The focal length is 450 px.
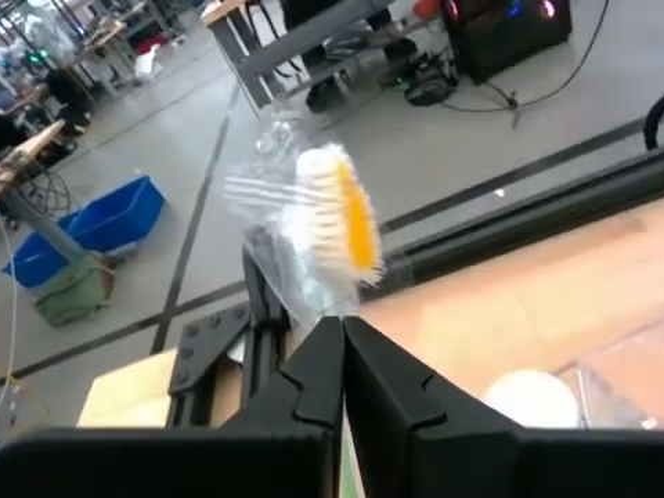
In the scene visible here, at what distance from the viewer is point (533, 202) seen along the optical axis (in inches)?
11.06

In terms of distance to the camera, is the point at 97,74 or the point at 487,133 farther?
the point at 97,74

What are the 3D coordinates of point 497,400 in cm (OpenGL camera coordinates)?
(7.9, -7.3, -22.1)

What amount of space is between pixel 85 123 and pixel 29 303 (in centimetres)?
323.4

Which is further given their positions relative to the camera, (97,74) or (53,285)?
(97,74)

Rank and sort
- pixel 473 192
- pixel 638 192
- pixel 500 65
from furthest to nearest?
pixel 500 65
pixel 473 192
pixel 638 192

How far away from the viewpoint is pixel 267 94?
95.85 inches

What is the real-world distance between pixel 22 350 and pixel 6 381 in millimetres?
206

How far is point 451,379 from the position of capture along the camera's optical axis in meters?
0.240

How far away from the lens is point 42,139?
82.73 inches

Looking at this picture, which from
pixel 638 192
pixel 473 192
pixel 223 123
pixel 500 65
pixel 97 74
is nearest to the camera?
pixel 638 192

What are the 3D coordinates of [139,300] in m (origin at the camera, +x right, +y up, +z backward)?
(-0.947, -0.254, -2.124)

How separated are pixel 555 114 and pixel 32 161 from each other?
2.297m

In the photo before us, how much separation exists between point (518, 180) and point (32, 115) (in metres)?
5.073

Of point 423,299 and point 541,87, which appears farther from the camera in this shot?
point 541,87

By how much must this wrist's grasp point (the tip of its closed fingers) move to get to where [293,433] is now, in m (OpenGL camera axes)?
(-0.004, 0.005, 0.074)

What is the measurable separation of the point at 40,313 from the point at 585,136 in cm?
267.1

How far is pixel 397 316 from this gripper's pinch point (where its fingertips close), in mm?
182

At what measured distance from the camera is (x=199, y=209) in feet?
8.377

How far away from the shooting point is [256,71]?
7.571 ft

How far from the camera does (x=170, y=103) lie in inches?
180.77

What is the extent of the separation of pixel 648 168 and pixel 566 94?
1777 millimetres

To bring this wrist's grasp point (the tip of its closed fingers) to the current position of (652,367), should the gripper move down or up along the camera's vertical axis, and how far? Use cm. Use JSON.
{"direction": "down", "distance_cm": 3.1}

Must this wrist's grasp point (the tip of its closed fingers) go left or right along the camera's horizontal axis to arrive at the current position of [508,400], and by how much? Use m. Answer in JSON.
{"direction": "right", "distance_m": 0.082}

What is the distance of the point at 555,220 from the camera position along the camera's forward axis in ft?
0.907

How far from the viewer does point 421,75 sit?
7.865 feet

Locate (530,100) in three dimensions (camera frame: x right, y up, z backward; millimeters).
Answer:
(799, 602, -1879)
